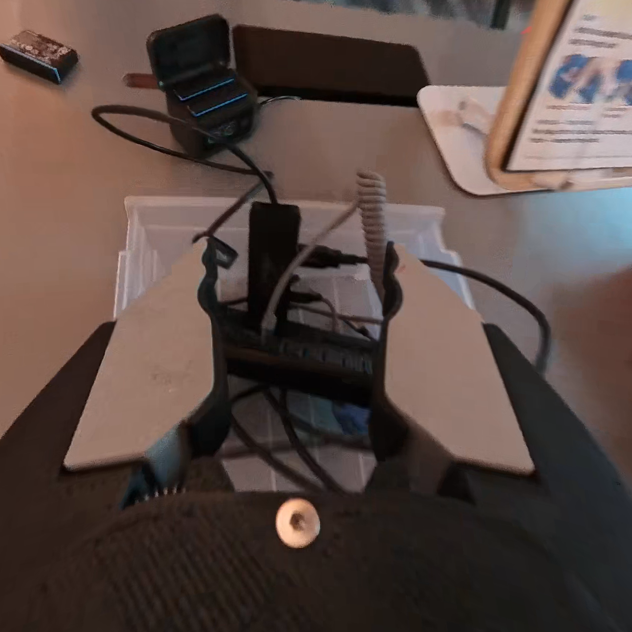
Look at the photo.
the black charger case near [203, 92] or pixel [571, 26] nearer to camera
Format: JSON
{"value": "pixel [571, 26]"}
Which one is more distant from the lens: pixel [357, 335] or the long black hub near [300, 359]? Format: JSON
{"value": "pixel [357, 335]"}
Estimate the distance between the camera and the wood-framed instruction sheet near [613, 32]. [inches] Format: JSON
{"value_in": 9.6}
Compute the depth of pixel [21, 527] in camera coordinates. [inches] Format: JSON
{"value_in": 2.2}
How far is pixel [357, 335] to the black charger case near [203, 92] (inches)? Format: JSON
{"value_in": 9.9}
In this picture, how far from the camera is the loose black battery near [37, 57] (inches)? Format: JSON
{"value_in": 11.6}
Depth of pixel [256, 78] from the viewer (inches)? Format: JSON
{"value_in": 14.7}
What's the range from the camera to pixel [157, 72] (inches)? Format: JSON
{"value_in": 10.6}
